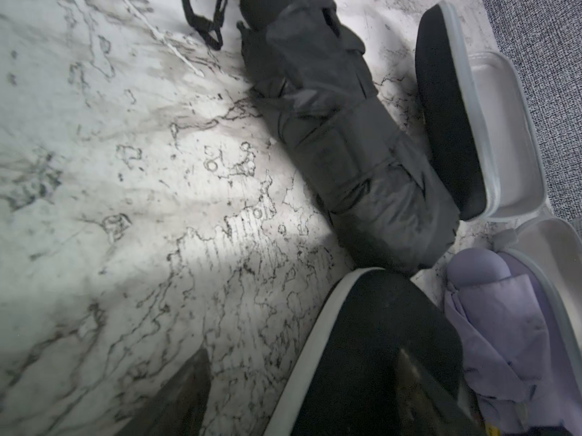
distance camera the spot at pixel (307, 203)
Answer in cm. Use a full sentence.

The camera sees the spot at pixel (307, 203) at a depth of 14.3 cm.

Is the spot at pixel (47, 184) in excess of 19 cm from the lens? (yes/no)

No

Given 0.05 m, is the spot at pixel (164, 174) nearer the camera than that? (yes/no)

No

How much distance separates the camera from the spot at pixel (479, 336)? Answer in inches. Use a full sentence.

Along the camera's viewing axis, the spot at pixel (479, 336) is 6.5 in out.

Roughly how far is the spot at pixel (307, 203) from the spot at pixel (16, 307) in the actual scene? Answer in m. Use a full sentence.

Taking depth into account, the spot at pixel (307, 203) and the spot at pixel (16, 307) are 0.119 m apart.

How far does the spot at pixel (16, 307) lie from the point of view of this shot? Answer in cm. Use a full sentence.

The distance from the camera to the spot at pixel (16, 307) is 7.4 cm.

